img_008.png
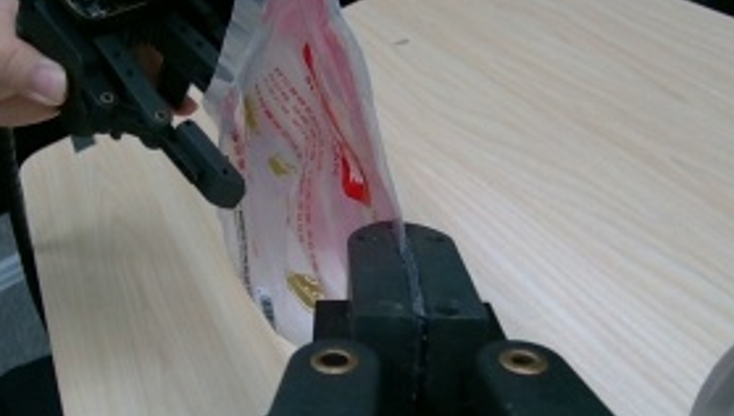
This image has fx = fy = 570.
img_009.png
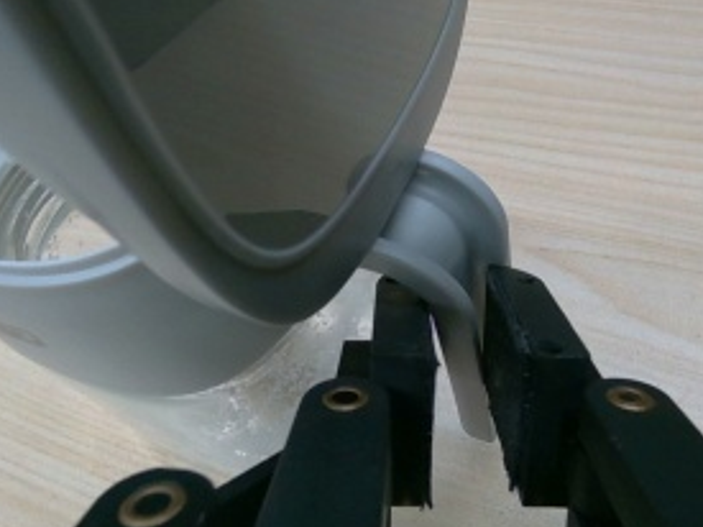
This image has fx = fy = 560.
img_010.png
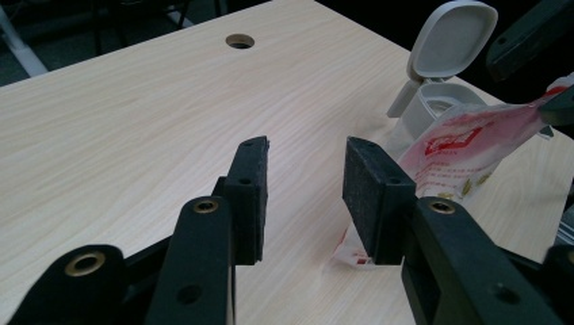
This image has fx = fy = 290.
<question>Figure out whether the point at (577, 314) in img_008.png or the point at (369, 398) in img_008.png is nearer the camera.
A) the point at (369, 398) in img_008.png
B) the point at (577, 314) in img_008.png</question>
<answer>A)</answer>
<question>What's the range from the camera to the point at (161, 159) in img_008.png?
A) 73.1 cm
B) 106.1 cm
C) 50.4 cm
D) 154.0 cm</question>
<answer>C)</answer>
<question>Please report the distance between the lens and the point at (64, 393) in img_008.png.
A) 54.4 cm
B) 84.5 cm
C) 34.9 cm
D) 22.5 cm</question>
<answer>C)</answer>
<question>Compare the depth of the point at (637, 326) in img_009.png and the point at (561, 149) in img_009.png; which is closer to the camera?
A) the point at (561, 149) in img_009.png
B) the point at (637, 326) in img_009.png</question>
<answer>B)</answer>
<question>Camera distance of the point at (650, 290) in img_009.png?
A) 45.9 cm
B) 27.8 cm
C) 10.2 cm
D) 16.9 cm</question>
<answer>D)</answer>
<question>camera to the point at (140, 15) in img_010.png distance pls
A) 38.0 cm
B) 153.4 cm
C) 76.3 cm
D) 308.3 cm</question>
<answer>B)</answer>
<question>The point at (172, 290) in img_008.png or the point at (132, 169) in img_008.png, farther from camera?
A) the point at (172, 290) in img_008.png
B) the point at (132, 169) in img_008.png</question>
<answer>B)</answer>
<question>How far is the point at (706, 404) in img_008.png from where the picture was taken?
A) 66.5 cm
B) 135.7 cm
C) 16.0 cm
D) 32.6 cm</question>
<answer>C)</answer>
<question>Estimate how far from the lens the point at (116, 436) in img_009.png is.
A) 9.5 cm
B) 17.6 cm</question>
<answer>B)</answer>
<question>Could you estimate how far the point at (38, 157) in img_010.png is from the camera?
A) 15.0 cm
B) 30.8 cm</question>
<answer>B)</answer>
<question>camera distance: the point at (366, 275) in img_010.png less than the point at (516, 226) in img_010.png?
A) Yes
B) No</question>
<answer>A)</answer>
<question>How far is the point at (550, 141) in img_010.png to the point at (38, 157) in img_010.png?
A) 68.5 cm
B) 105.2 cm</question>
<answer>A)</answer>
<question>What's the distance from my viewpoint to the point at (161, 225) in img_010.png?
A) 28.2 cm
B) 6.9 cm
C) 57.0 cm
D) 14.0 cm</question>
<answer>A)</answer>
